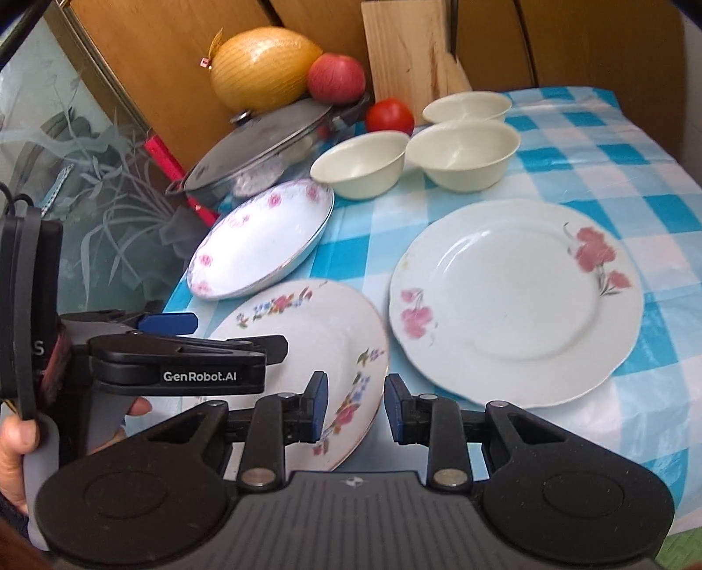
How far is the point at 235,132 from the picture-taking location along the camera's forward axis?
42.2 cm

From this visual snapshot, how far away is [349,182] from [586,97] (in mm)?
453

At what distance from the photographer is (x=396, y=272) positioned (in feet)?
0.793

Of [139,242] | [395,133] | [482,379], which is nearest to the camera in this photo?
[482,379]

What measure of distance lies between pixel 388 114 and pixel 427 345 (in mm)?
348

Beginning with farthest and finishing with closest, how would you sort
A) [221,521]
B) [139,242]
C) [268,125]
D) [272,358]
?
[139,242], [268,125], [272,358], [221,521]

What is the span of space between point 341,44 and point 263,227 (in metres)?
0.341

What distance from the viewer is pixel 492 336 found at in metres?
0.185

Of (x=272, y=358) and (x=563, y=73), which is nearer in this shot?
(x=272, y=358)

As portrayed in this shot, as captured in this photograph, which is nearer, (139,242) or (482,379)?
(482,379)

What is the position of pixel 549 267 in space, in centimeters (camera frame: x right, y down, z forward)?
(13.7, -2.6, 19.8)

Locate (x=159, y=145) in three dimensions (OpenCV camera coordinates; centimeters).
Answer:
(-51.0, -41.8, 67.4)

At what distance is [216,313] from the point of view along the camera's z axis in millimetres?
320

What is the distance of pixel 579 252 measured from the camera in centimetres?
19.2

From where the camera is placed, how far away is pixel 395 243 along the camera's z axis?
0.287 m

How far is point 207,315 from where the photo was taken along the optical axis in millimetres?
324

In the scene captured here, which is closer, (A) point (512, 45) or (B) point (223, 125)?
(A) point (512, 45)

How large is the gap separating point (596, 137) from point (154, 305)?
3.240ft

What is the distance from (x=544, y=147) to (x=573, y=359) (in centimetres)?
28.1

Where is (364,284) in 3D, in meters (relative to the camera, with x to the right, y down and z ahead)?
(0.009, -0.017, 0.268)

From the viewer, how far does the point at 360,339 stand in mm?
214

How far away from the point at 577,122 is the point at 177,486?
52.0 centimetres

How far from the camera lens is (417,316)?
21.0 cm
